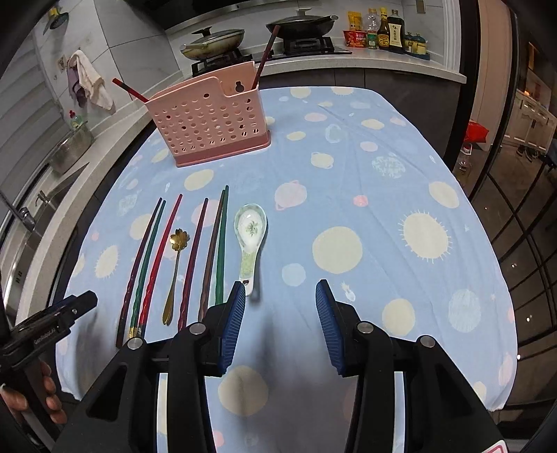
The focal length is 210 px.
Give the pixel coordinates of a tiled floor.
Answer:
[522, 244]

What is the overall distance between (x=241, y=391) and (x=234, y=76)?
1.371 feet

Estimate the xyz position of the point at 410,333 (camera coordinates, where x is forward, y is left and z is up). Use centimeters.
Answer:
(15.0, -11.5, -8.7)

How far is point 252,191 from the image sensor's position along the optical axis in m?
0.28

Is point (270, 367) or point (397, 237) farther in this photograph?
point (397, 237)

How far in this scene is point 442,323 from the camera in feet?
0.48

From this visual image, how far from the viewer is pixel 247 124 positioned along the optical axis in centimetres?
31.0

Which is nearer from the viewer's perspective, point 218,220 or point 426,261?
point 426,261

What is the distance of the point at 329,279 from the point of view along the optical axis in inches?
7.70

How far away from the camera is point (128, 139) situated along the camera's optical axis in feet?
1.62

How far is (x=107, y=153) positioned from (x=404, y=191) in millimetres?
668

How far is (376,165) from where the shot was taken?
0.28 meters

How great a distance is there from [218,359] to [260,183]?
9.86 inches

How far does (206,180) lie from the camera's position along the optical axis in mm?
314

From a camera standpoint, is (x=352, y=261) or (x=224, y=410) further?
(x=352, y=261)

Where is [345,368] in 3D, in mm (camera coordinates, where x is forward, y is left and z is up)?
(62, -23, -47)

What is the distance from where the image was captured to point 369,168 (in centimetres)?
27.3

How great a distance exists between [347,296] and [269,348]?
0.08 metres

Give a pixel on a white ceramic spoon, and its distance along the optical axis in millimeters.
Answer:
[251, 237], 234 millimeters
